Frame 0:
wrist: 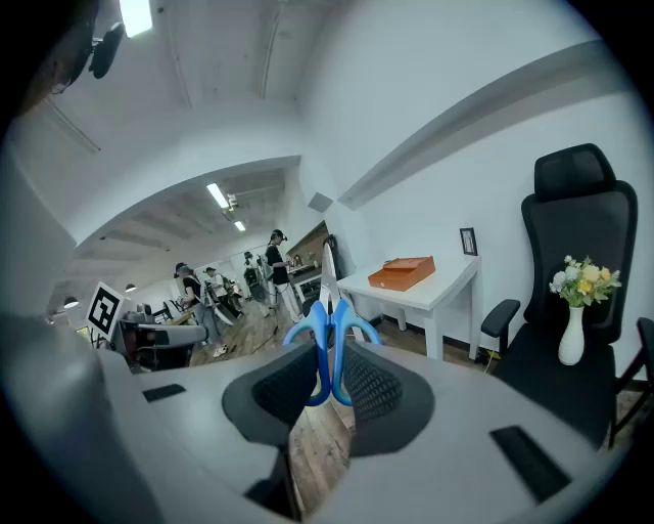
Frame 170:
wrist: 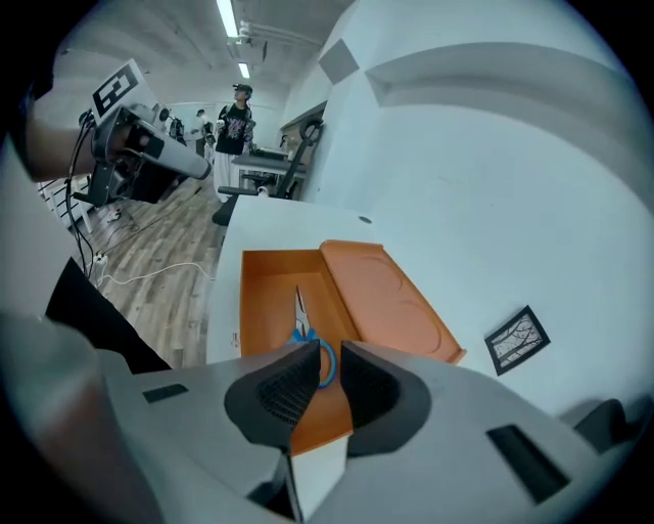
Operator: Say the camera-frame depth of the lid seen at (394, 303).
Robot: 0.8 feet
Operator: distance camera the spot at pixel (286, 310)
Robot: 0.8 feet
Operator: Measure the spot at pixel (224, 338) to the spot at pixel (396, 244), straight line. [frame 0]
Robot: 13.0 feet
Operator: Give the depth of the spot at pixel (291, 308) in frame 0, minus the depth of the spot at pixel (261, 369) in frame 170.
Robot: 8.8 feet
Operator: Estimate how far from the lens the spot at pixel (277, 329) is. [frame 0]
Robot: 9.2 feet
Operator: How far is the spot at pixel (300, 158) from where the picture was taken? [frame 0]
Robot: 5.8 feet
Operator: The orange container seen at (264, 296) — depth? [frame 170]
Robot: 0.8 feet
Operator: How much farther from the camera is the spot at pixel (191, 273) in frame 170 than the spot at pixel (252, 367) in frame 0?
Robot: 3.2 feet
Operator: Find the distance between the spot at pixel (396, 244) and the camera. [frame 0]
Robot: 4.5 feet
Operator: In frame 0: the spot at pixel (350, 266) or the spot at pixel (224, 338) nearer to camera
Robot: The spot at pixel (350, 266)
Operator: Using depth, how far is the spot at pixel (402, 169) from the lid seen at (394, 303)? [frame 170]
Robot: 2.2 feet
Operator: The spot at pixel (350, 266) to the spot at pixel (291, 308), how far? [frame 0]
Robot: 5.0 feet
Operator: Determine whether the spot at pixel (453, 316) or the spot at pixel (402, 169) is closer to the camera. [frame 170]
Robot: The spot at pixel (453, 316)
